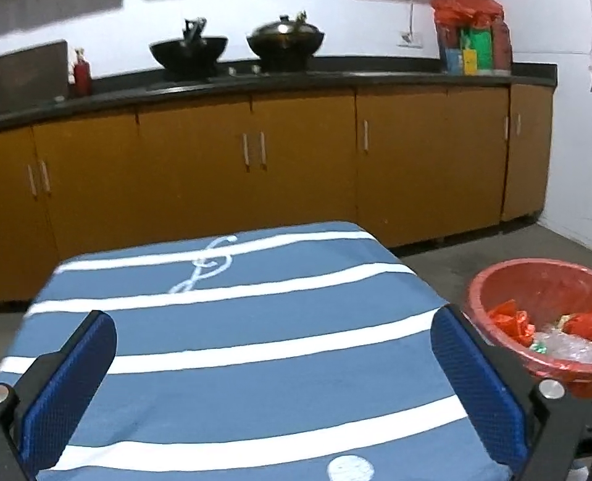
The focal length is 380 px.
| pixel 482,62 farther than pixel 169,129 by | 0.6 m |
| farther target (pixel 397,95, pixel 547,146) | Pixel 547,146 |
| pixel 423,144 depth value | 1.4 m |
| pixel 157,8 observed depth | 1.4 m |
